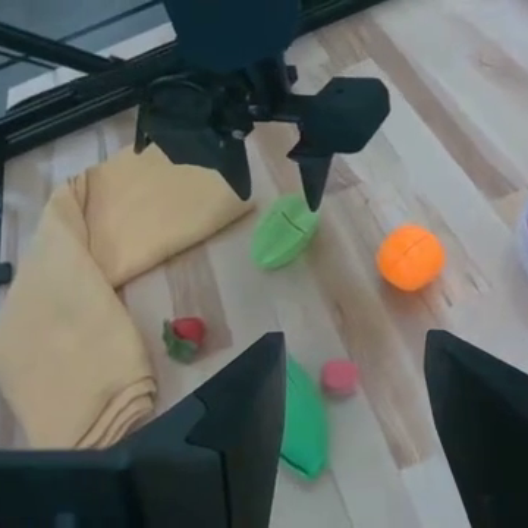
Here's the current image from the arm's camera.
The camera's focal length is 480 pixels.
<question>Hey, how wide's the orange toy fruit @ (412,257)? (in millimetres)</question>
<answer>51 mm.</answer>
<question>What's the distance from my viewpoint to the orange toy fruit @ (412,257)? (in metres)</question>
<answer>0.37 m.</answer>
